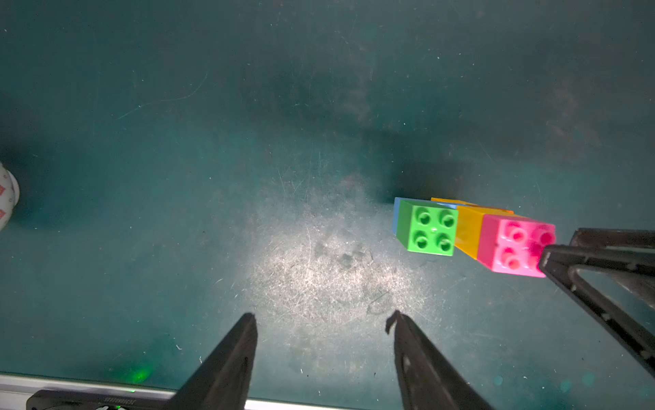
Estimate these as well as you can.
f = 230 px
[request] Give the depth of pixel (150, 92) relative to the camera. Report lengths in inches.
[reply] It's 9.3 in away.
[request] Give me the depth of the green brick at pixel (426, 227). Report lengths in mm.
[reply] The green brick at pixel (426, 227) sits about 186 mm away.
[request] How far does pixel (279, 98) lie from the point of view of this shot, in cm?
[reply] Depth: 23.8 cm.
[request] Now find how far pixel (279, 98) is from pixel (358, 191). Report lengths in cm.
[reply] I get 12.2 cm.
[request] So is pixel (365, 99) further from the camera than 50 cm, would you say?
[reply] No.
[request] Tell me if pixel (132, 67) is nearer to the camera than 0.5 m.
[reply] Yes.
